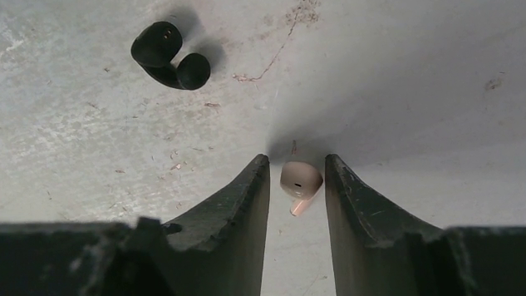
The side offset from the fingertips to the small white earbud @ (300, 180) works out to 0.2 centimetres right.
